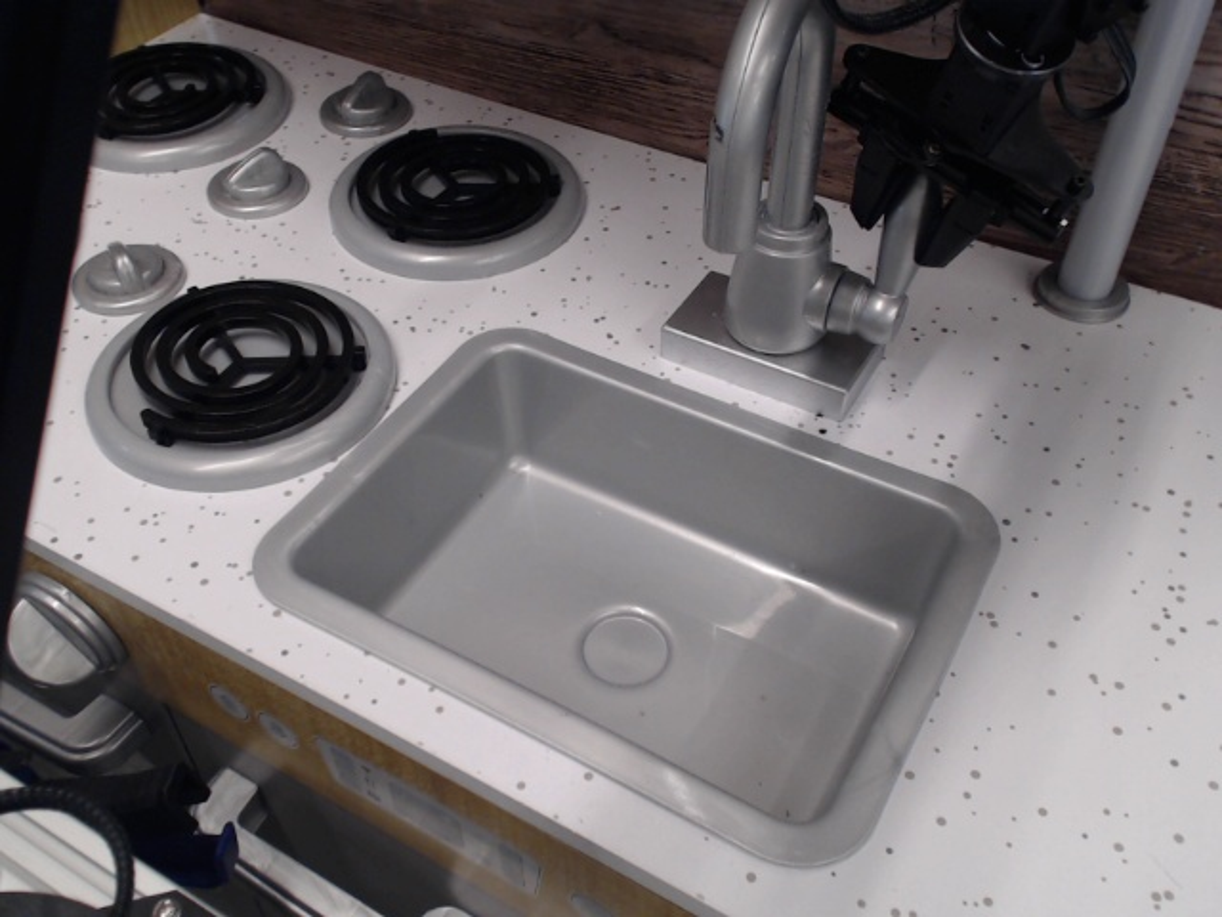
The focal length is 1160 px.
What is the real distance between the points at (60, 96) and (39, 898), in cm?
20.1
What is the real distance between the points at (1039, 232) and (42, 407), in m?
0.381
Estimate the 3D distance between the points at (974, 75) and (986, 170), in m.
0.052
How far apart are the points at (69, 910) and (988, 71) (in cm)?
35.5
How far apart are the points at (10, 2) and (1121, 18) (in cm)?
35.5
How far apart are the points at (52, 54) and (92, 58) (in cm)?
0.5
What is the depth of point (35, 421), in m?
0.147
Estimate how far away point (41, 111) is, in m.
0.127
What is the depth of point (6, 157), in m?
0.127
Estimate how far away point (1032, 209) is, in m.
0.434
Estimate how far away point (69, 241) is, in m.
0.138
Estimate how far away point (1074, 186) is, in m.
0.417
